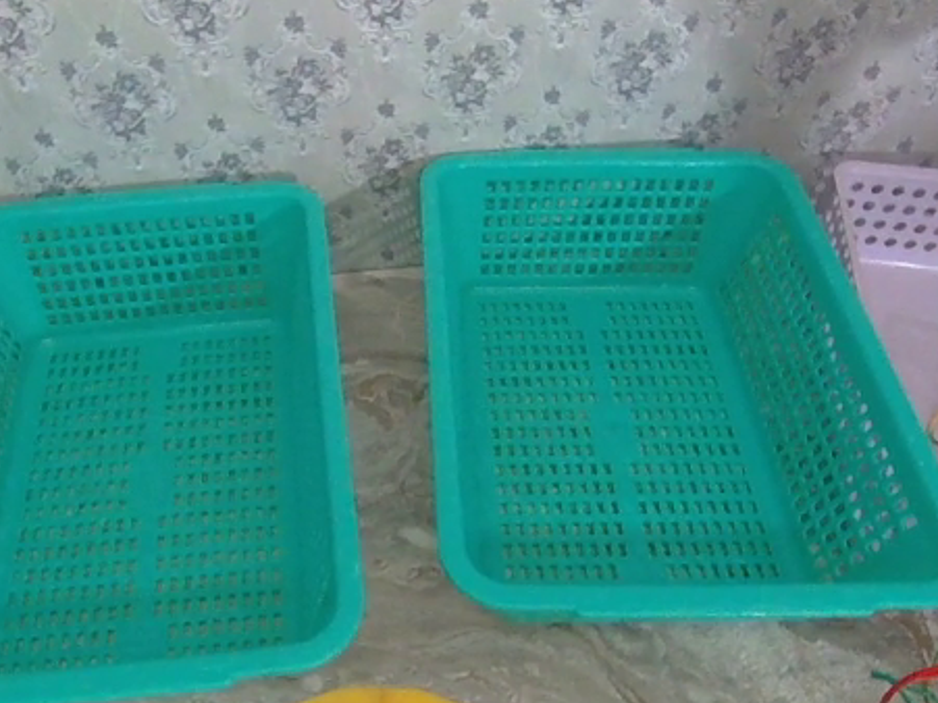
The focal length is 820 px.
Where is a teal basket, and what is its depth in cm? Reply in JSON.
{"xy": [679, 435], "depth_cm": 56.0}
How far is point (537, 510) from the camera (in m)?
0.53
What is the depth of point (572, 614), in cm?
38.1
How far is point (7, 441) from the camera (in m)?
0.56
